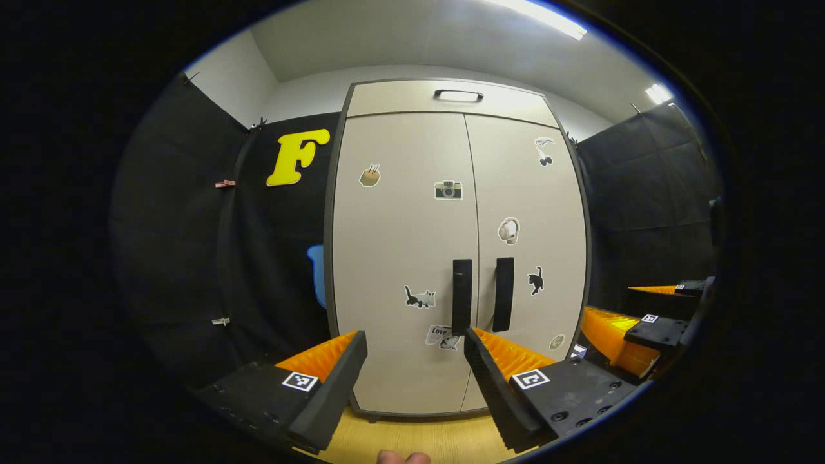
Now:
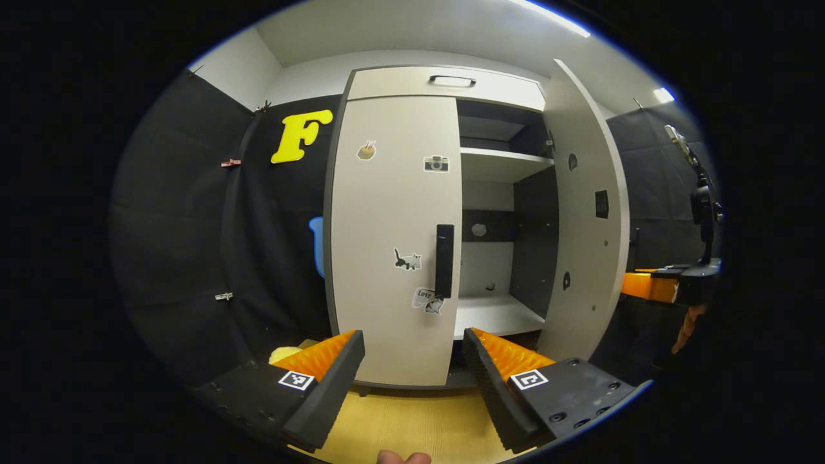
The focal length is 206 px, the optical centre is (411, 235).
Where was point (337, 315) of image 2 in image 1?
hidden
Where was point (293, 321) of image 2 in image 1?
[293, 349]
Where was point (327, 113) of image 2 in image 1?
[324, 133]
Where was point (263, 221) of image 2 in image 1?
[259, 246]
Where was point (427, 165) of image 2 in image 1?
[438, 191]
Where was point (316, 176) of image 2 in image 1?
[314, 201]
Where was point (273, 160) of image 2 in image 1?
[269, 182]
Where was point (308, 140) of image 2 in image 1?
[305, 162]
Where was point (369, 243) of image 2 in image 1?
[376, 280]
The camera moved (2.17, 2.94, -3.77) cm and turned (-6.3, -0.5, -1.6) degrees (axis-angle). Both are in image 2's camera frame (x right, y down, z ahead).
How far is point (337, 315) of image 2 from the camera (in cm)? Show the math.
Match in image 1: hidden, so can't triangulate
Depth by eye ~ 39.1 cm
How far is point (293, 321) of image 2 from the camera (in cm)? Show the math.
Match in image 1: (293, 349)
Lens distortion: too large to triangulate
Depth by eye ~ 79.7 cm
